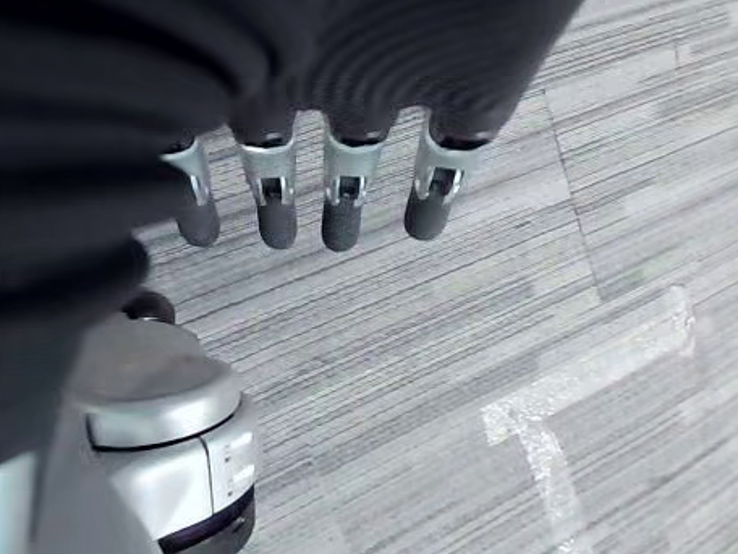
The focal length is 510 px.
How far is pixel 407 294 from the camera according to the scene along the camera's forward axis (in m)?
0.618

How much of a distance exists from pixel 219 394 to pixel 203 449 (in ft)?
0.094

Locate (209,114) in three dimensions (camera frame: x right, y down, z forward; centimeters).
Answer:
(-2.2, -2.2, 6.8)

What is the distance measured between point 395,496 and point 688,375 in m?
0.465

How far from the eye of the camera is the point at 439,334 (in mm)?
637

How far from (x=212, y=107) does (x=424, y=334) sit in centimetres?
57.7

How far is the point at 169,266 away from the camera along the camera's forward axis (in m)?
0.497

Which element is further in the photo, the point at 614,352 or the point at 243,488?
the point at 614,352

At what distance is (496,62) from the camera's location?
0.086 metres

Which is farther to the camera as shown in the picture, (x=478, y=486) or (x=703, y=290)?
(x=703, y=290)

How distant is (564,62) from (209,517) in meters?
0.672

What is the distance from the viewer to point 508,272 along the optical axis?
2.213ft

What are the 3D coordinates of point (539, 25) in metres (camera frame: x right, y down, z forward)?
(0.024, -0.036, 0.078)

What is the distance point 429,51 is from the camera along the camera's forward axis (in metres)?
0.078

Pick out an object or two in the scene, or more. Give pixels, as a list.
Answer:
- grey striped carpet (636,191)

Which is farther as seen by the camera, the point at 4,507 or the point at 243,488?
the point at 243,488

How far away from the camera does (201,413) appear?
0.831 feet

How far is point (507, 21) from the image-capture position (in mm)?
75
